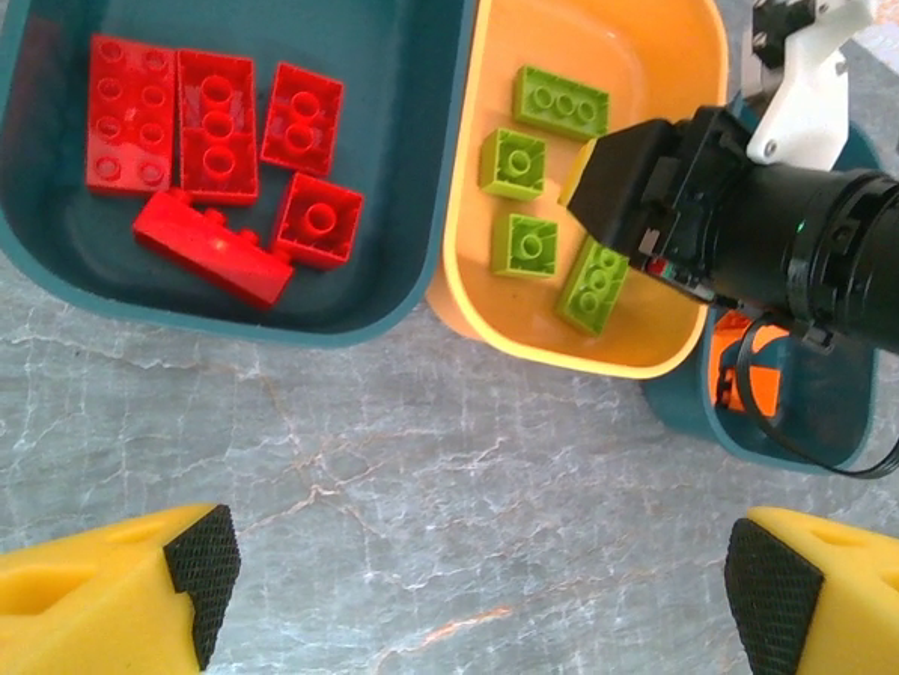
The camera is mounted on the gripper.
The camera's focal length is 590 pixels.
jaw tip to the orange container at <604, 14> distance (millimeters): 366
